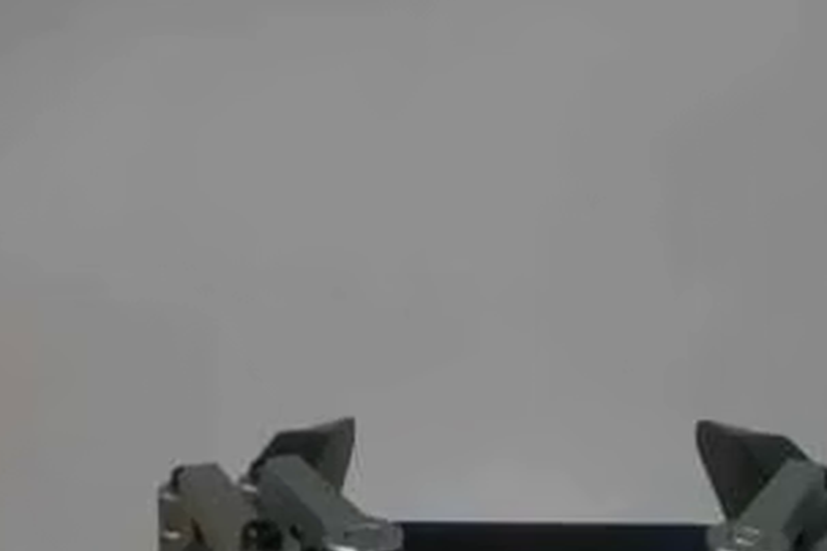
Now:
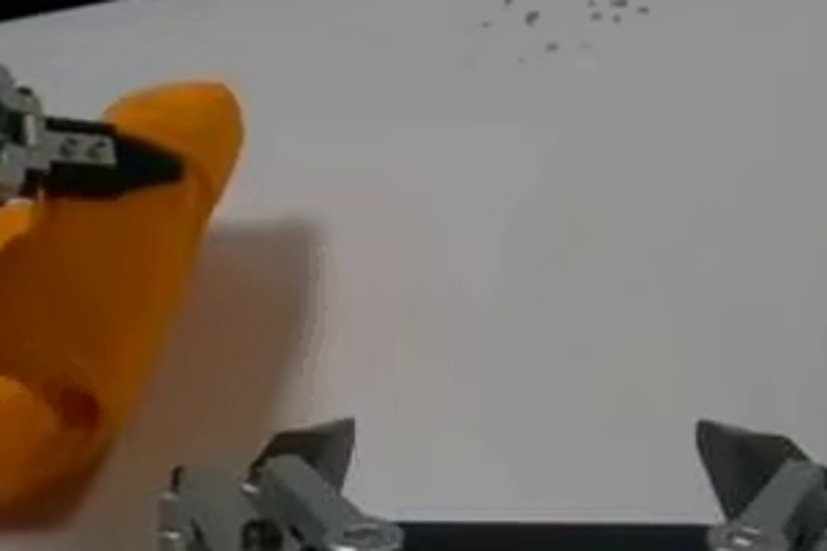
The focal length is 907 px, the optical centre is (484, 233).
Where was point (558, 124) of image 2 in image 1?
[718, 25]
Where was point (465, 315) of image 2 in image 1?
[626, 249]
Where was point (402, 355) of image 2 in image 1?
[559, 297]
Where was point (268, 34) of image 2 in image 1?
out of view
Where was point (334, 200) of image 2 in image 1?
[472, 121]
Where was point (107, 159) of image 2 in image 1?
moved
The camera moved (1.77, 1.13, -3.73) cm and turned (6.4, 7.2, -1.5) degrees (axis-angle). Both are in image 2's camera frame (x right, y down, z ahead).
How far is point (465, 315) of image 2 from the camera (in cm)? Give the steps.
In image 1: (626, 249)
Lens distortion: small
With the camera's turn undone = (626, 249) rotated by (-6.4, -7.2, 1.5) degrees = (510, 353)
Shift in x = 510 - 465 = 45 px
Pixels from centre = 510 - 484 = 26 px
Depth = (focal length × move right - pixels from centre × move ahead) / shift = (907 × 1.77 - 26 × (-3.73)) / 45 = (1605.39 - (-96.98)) / 45 = 1702.37 / 45 = 37.8 cm
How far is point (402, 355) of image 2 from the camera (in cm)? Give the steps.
In image 1: (559, 297)
Lens distortion: small
With the camera's turn undone = (559, 297) rotated by (-6.4, -7.2, 1.5) degrees = (442, 400)
Shift in y = 400 - 355 = 45 px
Pixels from centre = 400 - 233 = 167 px
Depth = (focal length × move down - pixels from centre × move ahead) / shift = (907 × 1.13 - 167 × (-3.73)) / 45 = (1024.91 - (-622.91)) / 45 = 1647.82 / 45 = 36.6 cm
